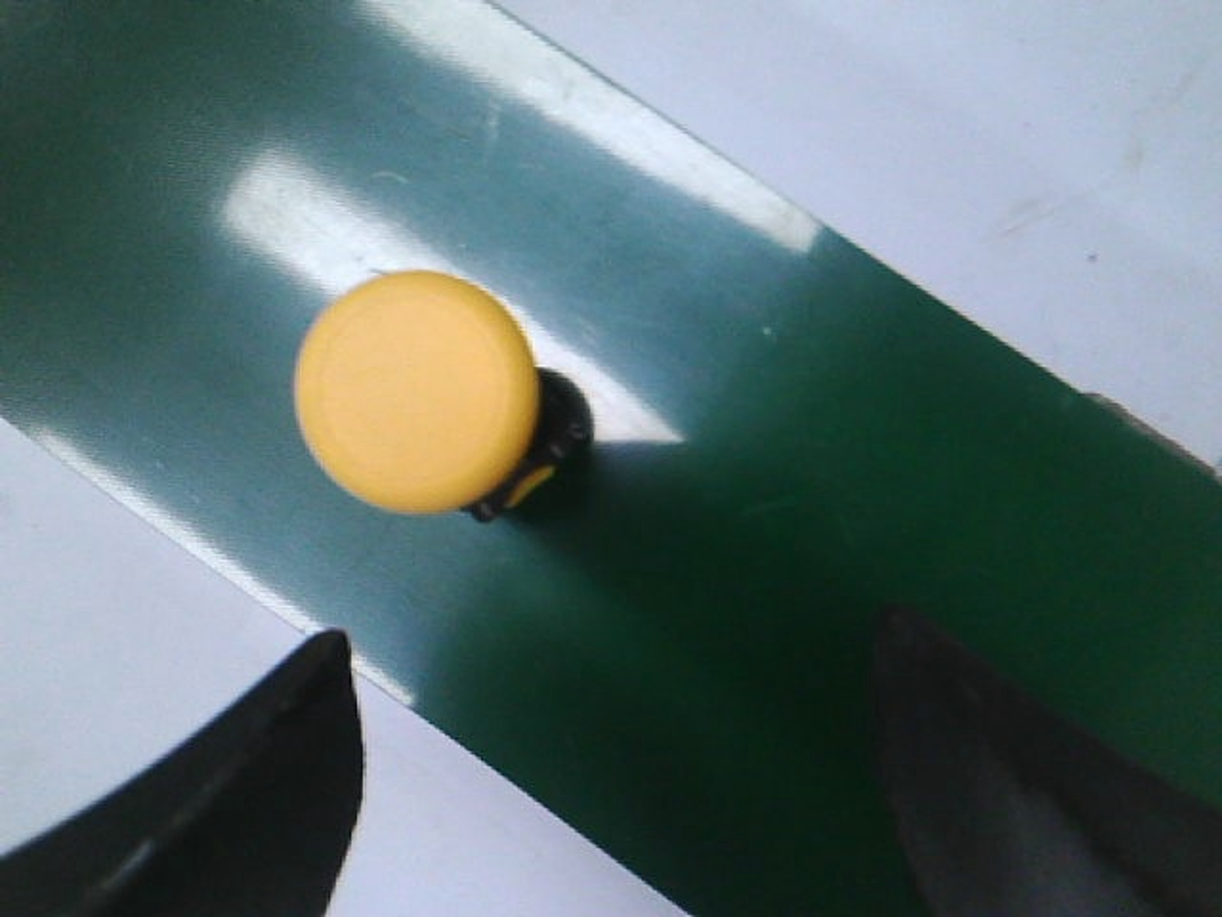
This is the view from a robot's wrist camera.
Do you know how wide the yellow button is? A rough figure will do. Reply in plain English.
=> 3 centimetres or so.
Tell me the distance from the viewpoint to the yellow button. A rough figure will do. Reply in plain English.
=> It's 12 centimetres away.
